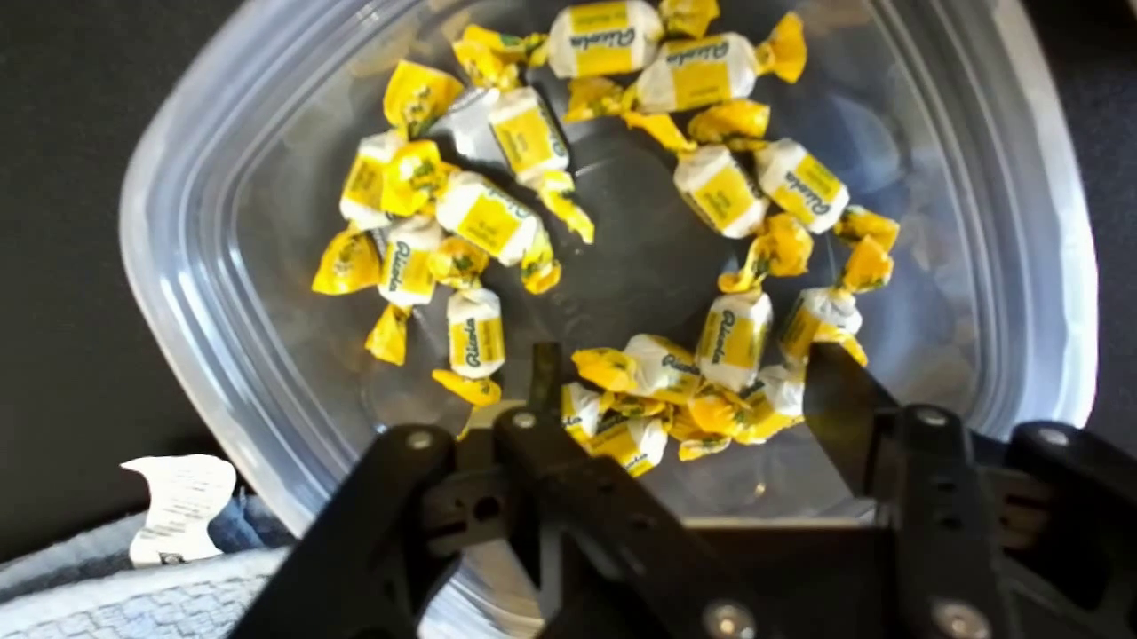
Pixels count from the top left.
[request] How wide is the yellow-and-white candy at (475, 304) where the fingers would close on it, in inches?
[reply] 0.6 in wide.
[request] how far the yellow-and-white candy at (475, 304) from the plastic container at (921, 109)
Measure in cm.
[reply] Somewhere around 11.7 cm.
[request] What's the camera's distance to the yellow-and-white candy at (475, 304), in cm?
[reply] 17.4 cm or so.
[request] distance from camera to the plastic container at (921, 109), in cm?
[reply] Estimated at 15.0 cm.
